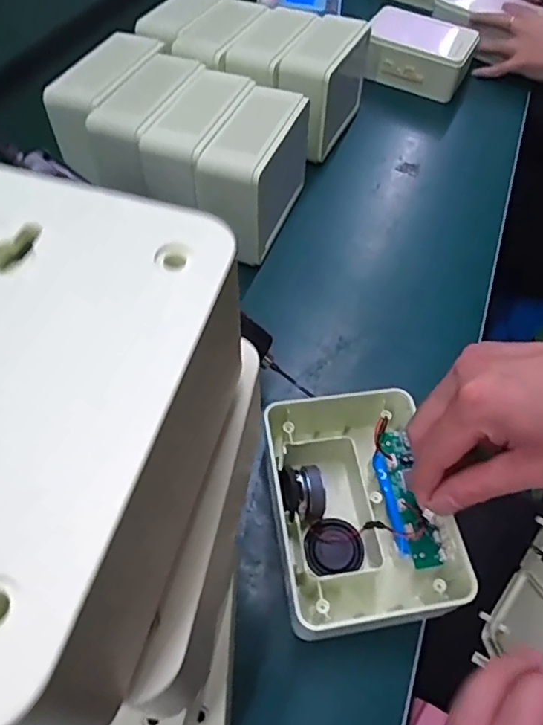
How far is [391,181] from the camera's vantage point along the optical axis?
597 millimetres

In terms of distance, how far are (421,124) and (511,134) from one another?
0.383 feet

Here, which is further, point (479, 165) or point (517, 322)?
point (517, 322)

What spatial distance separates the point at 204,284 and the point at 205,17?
1.814 feet

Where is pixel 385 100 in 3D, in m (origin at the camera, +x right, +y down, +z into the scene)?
(0.153, -0.351, 0.702)

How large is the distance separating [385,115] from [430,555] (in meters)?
0.590

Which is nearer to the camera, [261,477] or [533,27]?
[261,477]

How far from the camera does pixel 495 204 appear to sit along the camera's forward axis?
0.579 metres

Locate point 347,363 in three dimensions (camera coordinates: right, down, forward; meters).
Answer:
(0.064, 0.001, 0.440)

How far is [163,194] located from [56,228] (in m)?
0.374

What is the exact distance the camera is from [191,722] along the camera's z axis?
0.826 ft

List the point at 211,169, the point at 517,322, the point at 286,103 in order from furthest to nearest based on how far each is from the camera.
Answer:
the point at 517,322, the point at 286,103, the point at 211,169

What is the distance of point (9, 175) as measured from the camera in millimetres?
124

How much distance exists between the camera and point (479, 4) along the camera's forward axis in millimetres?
740

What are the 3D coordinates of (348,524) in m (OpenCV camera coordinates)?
(0.051, 0.108, 0.353)

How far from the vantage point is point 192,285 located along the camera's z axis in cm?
11.3

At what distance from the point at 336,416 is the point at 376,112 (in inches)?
19.18

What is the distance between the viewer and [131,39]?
1.724 ft

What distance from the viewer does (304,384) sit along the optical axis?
42.9cm

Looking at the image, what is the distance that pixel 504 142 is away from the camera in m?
0.639

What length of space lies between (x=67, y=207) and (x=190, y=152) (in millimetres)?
341

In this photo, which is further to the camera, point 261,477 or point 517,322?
point 517,322

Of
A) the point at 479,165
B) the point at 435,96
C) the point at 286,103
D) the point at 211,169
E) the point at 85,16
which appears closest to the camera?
the point at 211,169
